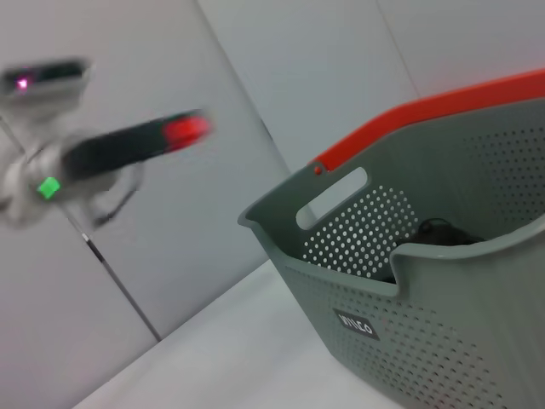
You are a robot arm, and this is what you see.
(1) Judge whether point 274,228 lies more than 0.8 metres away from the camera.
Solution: no
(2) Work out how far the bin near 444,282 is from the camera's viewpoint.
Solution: 28.9 centimetres
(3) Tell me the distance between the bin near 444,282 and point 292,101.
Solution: 60.3 centimetres
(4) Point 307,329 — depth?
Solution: 67.7 centimetres
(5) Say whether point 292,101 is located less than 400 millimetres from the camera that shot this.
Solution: no
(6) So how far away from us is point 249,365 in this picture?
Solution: 67.5 centimetres
